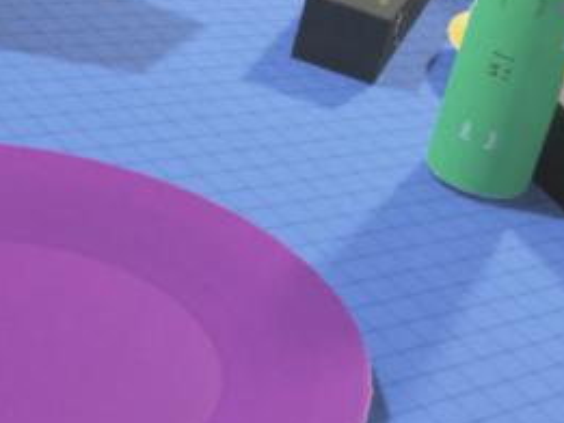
Q1. distance from camera to the surface at (104, 303)?
Options: 23.1 inches | 46.7 inches
A1. 23.1 inches

Q2. checking depth order, the surface at (14, 303) or the surface at (331, 197) nearer the camera?
Options: the surface at (331, 197) | the surface at (14, 303)
A2. the surface at (14, 303)

Q3. From this vantage point, how far off is the can @ (515, 52)?
Options: 27.6 inches | 57.2 inches
A3. 27.6 inches

Q4. How far back from the lens is the surface at (504, 1)?
Options: 27.4 inches | 7.4 inches | 17.7 inches | 11.4 inches
A4. 27.4 inches

Q5. Depth to the surface at (178, 175), please.
Options: 9.8 inches | 27.3 inches | 16.4 inches
A5. 27.3 inches

Q6. distance camera the surface at (18, 251)
Options: 37.8 inches | 23.8 inches | 59.9 inches | 15.0 inches
A6. 23.8 inches

Q7. Find the distance between the surface at (256, 221) and the camera.
Options: 168.2 inches | 90.9 inches | 26.6 inches | 49.2 inches
A7. 26.6 inches

